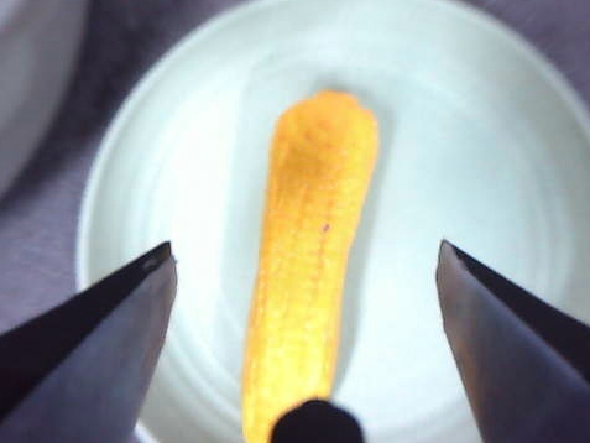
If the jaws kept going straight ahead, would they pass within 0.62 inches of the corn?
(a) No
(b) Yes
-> a
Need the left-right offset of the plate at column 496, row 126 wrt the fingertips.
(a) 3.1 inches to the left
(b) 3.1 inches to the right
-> b
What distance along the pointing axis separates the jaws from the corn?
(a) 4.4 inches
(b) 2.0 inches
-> b
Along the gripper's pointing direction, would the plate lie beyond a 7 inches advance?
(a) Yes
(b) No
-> b
